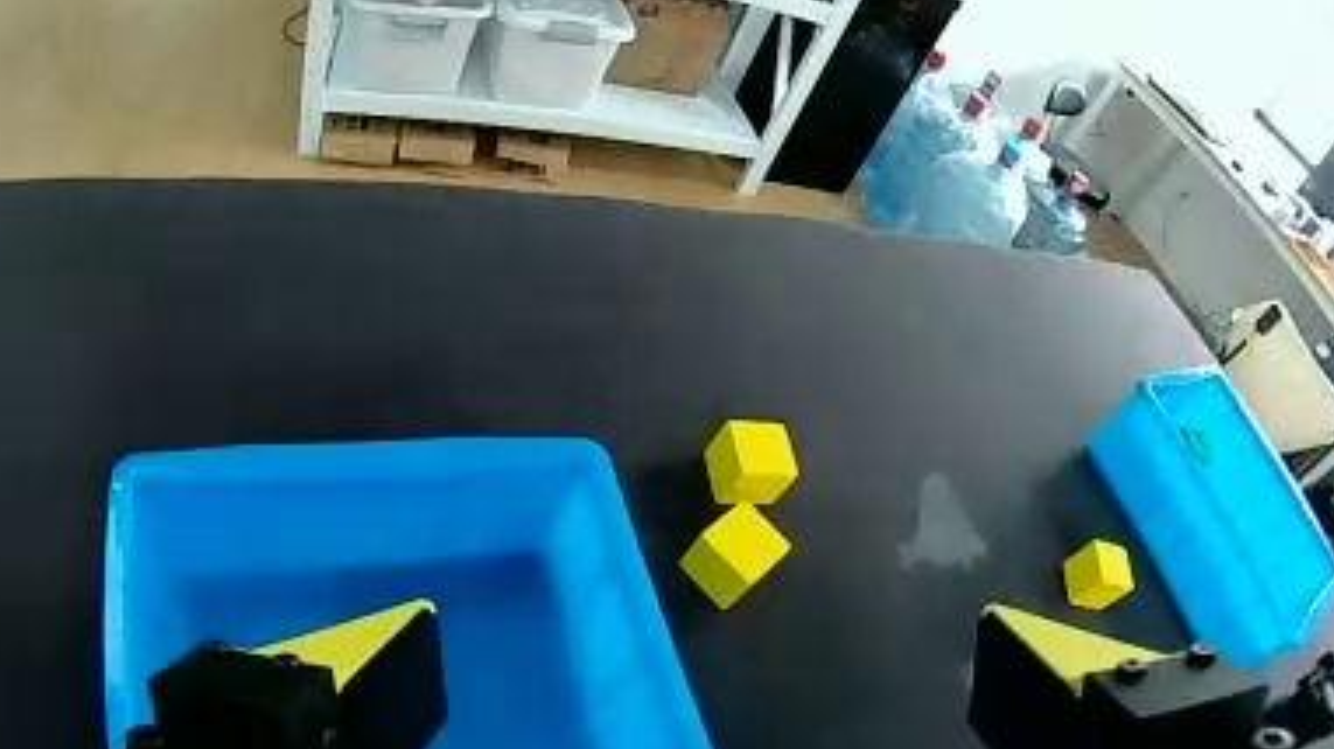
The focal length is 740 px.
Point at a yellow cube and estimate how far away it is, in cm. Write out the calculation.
Location: (737, 544)
Endpoints: (698, 585), (768, 523)
Span in the image = sqrt((768 - 698)^2 + (585 - 523)^2) = 94 px
True span ≈ 4.1 cm
Depth = focal length * true span / span in the image = 740 * 4.1 / 94 = 32.3 cm
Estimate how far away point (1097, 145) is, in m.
3.100
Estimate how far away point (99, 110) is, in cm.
119.4
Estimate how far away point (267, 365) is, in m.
0.293
